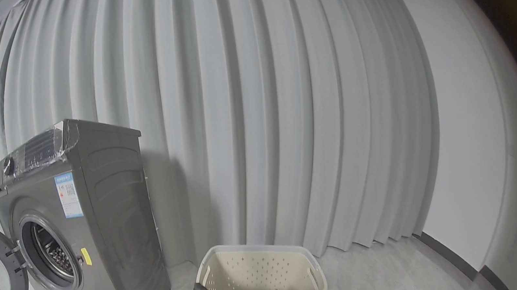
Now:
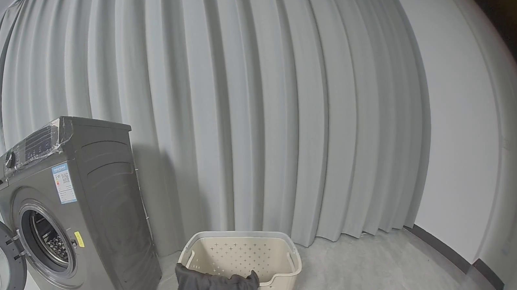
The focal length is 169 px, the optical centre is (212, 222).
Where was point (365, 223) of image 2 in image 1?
[377, 232]
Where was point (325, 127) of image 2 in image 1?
[340, 135]
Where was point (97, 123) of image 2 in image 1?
[105, 128]
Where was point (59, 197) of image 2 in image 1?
[63, 210]
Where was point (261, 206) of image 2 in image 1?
[274, 215]
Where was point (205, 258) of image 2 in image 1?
[221, 272]
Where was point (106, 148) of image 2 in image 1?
[115, 155]
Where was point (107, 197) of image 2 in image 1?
[117, 210]
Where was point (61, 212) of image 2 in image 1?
[65, 226]
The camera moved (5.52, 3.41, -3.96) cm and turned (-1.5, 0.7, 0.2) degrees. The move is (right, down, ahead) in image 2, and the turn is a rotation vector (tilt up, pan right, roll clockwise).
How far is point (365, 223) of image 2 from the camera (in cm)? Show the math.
Same point in image 1: (377, 232)
Lens distortion: too large to triangulate
Estimated depth ≈ 102.4 cm
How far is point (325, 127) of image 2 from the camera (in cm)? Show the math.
Same point in image 1: (340, 135)
Lens distortion: too large to triangulate
Estimated depth ≈ 75.1 cm
